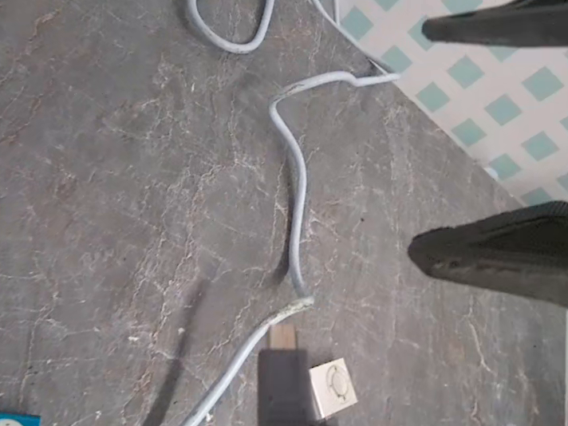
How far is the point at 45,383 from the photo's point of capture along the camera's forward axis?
0.28 metres

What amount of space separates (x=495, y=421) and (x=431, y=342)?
0.260 feet

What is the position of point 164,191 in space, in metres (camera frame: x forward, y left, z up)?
(0.358, 0.079, 0.015)

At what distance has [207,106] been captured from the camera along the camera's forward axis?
0.41 m

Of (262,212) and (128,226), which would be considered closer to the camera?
(128,226)

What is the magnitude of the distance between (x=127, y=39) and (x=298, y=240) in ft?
0.62

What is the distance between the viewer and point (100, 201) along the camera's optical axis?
0.33 m

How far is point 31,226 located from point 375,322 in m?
0.25

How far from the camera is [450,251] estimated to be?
0.15 metres

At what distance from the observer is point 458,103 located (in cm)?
60.5

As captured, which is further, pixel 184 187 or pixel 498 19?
pixel 184 187

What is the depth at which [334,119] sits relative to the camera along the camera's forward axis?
1.597 ft

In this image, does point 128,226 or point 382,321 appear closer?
point 128,226

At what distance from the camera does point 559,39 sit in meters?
0.12

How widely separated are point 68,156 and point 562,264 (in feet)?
0.93

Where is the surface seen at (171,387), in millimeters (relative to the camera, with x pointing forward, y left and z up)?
(313, 64, -91)

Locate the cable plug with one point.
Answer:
(282, 402)

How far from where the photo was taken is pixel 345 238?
434mm
